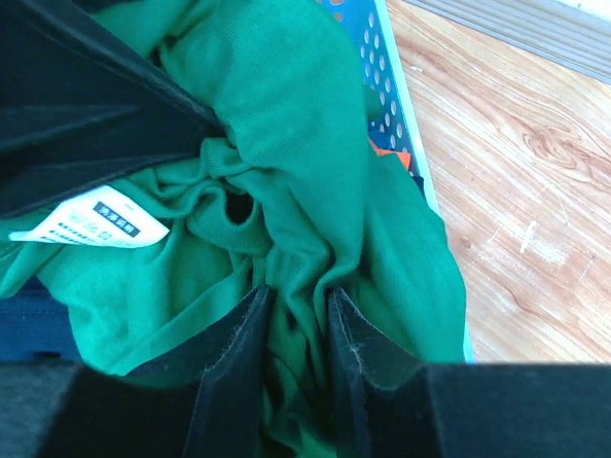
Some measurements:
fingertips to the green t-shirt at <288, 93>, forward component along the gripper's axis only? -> approximately 2.7 cm
